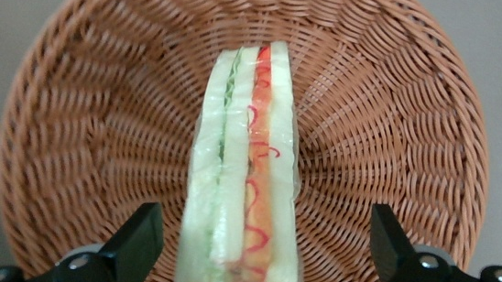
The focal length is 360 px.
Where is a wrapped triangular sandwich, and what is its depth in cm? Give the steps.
Position in the image: (246, 173)
Edges: (188, 175), (298, 175)
Apparent span = 298 - 188 = 110 px
Real span ≈ 5.2 cm
Distance from the camera = focal length * real span / apparent span = 360 * 5.2 / 110 = 17.0 cm
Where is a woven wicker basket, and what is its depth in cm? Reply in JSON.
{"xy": [384, 81], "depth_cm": 25.0}
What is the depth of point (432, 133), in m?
0.232
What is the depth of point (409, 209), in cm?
25.1
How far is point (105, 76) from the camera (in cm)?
23.7
